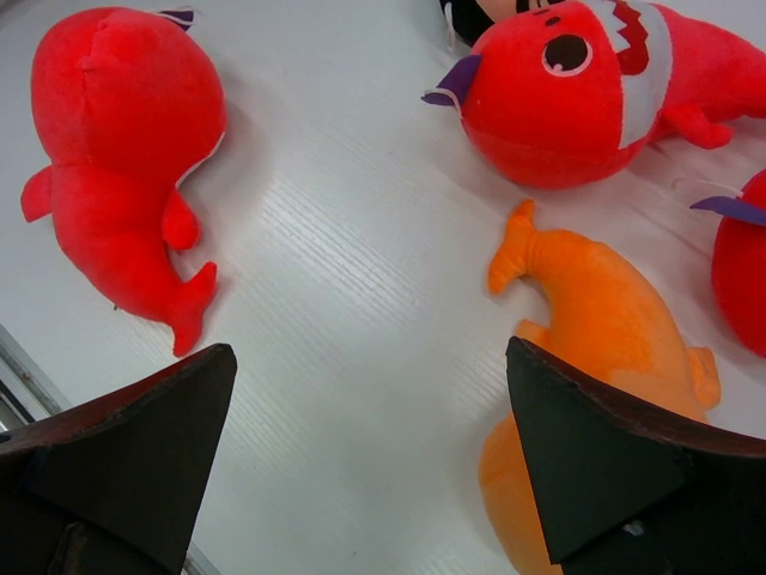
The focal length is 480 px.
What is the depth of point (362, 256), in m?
0.331
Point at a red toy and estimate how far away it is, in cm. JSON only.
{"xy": [128, 113], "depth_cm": 27.7}
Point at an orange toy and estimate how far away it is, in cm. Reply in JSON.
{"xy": [613, 328], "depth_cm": 24.2}
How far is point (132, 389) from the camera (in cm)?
10.3
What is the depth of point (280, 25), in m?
0.383
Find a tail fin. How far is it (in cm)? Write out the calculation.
Pixel: (198, 292)
Endpoints: (174, 355), (207, 262)
Size in pixels = sqrt((207 - 174)^2 + (355 - 262)^2) = 99 px
Physical size ≈ 6.8 cm
Distance from the camera = focal length * physical size / size in pixels = 480 * 6.8 / 99 = 33.0 cm
